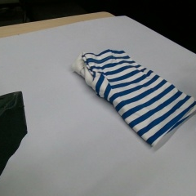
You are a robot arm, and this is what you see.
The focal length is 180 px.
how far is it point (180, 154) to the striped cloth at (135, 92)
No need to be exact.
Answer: 126 millimeters
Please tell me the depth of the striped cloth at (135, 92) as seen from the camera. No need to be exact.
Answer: 327 millimeters
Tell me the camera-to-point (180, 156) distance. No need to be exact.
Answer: 265 millimeters
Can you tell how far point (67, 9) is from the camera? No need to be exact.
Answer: 1128 millimeters
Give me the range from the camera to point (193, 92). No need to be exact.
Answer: 383 millimeters
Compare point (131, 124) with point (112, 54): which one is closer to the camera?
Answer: Point (131, 124)
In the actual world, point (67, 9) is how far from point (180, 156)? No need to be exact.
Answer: 1129 millimeters
